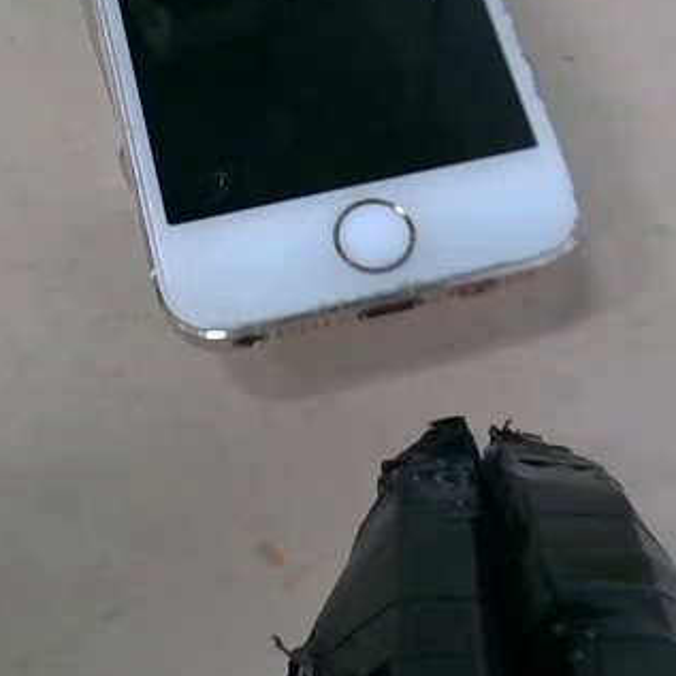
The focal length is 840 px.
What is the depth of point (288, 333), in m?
0.11
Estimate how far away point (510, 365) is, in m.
0.12
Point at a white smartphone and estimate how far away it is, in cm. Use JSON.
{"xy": [344, 148], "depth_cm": 11.5}
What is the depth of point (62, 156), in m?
0.12
